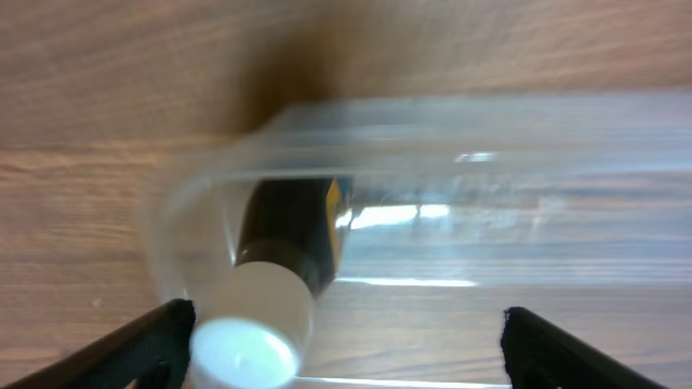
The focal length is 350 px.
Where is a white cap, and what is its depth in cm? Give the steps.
Pixel: (251, 335)
Opposite edges: (198, 325), (310, 325)
Apparent span = 310 - 198 = 112 px
Real span ≈ 2.8 cm
Distance = focal length · real span / apparent span = 350 · 2.8 / 112 = 8.7 cm
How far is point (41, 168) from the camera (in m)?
0.199
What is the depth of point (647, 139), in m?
0.171
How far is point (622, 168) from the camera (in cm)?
17.8
